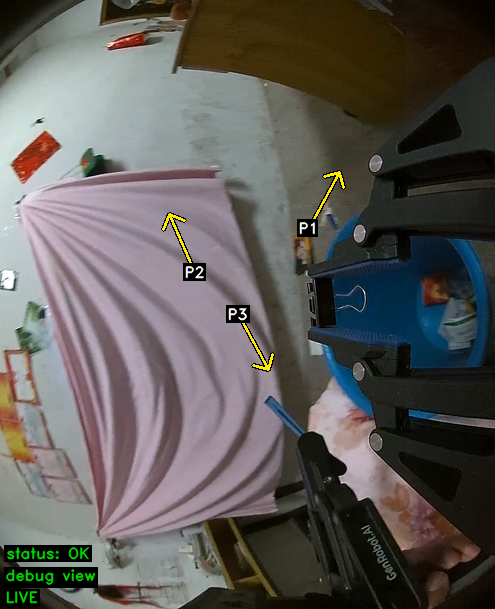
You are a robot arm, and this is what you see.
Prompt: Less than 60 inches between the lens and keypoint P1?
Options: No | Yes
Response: Yes

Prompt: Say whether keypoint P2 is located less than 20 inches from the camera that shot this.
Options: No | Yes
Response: No

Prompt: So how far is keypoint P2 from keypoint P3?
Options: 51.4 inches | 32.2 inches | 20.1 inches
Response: 32.2 inches

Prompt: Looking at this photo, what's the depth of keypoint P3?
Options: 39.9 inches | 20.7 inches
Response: 39.9 inches

